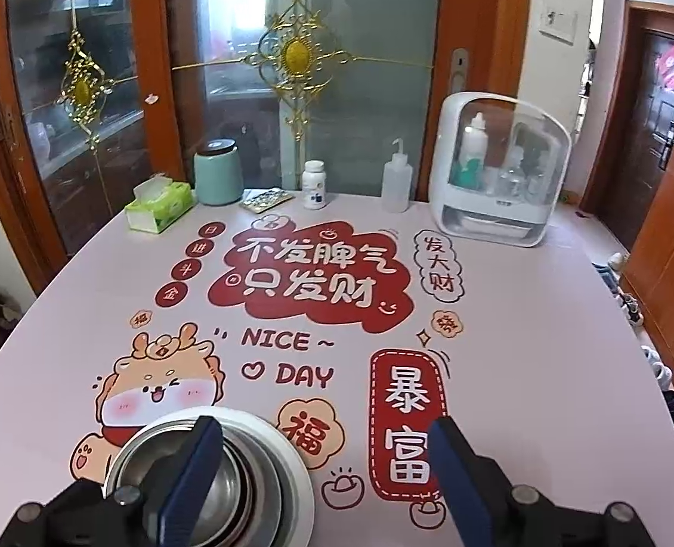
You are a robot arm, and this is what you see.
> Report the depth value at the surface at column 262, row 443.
That's 13.5 inches.
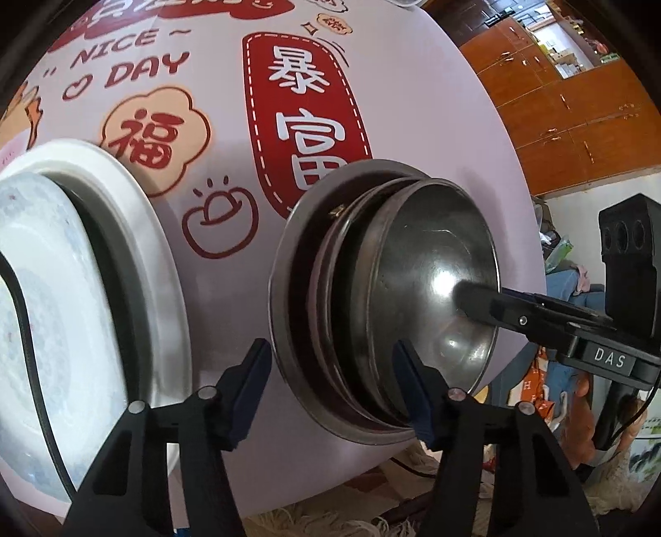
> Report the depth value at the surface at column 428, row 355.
That's 5.4 inches.
